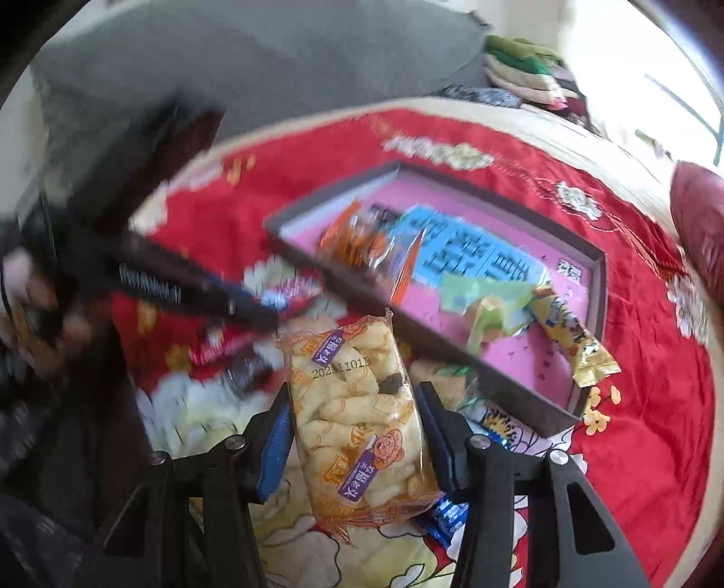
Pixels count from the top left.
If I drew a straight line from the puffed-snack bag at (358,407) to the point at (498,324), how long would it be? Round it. Around 5 inches.
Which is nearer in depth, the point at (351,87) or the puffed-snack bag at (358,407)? The puffed-snack bag at (358,407), I think.
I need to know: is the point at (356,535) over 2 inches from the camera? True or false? true
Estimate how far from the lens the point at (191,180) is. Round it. Close to 14 inches.
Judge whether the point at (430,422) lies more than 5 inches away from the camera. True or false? false
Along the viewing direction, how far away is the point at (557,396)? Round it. It's about 6 inches away.
